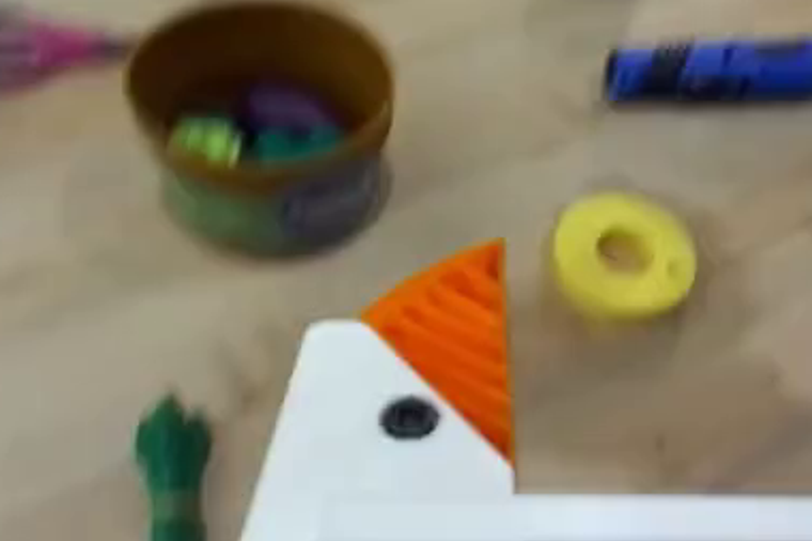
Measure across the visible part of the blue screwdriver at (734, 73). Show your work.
True span ~ 4.4 cm
Edges: (734, 41), (735, 100)
Span in pixels = sqrt((735 - 734)**2 + (100 - 41)**2) = 59 px
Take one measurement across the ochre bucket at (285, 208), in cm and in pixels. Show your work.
True span ~ 14.6 cm
Edges: (259, 1), (259, 253)
Span in pixels = 253 - 1 = 252 px
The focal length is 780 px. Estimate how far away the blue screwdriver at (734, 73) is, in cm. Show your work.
Distance = focal length * true span / span in pixels = 780 * 4.4 / 59 = 58.2 cm
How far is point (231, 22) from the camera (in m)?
0.452
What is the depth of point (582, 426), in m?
0.415
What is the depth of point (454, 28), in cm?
61.9
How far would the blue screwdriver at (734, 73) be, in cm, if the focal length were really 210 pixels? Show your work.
Distance = focal length * true span / span in pixels = 210 * 4.4 / 59 = 15.7 cm
